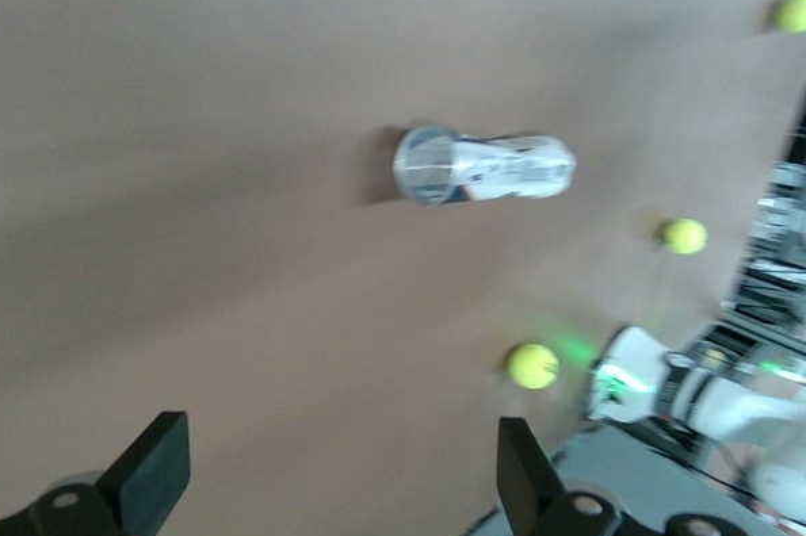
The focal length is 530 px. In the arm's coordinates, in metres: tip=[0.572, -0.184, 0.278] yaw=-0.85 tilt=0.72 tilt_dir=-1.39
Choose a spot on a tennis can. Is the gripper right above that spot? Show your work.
Tennis can: pixel (481, 165)
Spot straight below the gripper: (120, 207)
Error right in the picture ≈ 0.294 m
Error up in the picture ≈ -0.012 m (measured parallel to the ground, though from here the point appears above the landing spot)
Picture right, in the arm's axes = (cos(yaw), sin(yaw)) = (cos(-0.85), sin(-0.85)) = (0.660, -0.751)
Picture up, in the arm's axes = (-sin(yaw), cos(yaw)) = (0.751, 0.660)
Move = error right × picture right + error up × picture up = 0.294 × (0.660, -0.751) + (-0.012) × (0.751, 0.660) = (0.185, -0.229) m
Goal = tip + move = (0.572, -0.184) + (0.185, -0.229) = (0.757, -0.413) m
Length of the move = √(0.185² + (-0.229)²) = 0.294 m
Lined up (within 0.02 m)? 0.294 ≥ 0.02, so no
